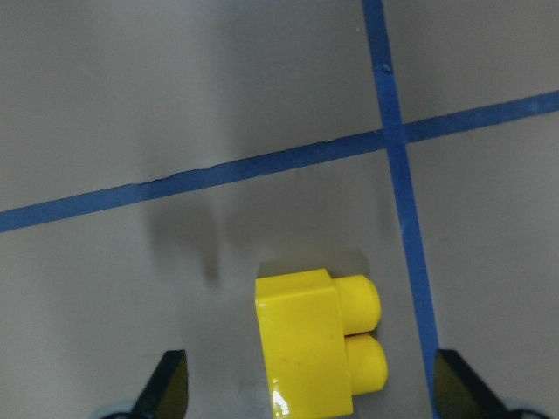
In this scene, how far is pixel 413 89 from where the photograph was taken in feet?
0.66

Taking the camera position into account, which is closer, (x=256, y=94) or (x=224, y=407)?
(x=256, y=94)

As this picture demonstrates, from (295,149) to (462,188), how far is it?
88mm

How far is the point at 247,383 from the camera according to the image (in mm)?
218

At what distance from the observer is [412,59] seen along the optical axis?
19.9 centimetres

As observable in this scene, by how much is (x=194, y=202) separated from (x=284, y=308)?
6.9cm

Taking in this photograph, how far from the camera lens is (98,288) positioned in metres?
0.21

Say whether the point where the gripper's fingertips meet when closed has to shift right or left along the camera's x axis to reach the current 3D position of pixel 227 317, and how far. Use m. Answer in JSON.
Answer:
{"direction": "left", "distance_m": 0.041}

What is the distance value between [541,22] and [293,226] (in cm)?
15.9

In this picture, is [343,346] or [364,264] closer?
[343,346]

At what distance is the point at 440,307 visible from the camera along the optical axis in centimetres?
21.6

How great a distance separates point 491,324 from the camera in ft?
0.72

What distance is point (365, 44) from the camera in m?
0.20

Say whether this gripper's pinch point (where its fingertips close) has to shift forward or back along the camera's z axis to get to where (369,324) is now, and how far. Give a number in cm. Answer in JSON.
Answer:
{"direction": "forward", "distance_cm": 3.3}

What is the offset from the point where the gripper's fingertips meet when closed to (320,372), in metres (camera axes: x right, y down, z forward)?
(0.006, 0.017, 0.028)

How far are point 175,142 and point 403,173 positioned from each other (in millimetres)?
115

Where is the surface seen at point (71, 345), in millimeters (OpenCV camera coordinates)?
(-110, 70, 211)

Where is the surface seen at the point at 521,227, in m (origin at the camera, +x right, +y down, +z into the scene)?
(0.126, 0.009, 0.213)

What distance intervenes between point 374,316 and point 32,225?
174 millimetres

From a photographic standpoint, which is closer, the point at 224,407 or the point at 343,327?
the point at 343,327

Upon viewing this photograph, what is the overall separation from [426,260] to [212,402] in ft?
0.45

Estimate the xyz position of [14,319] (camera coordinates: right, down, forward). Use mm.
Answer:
(-137, 56, 207)

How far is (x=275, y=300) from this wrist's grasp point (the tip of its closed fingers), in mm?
32

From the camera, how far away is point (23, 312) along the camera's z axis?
8.16 inches

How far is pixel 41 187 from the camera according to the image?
199 mm
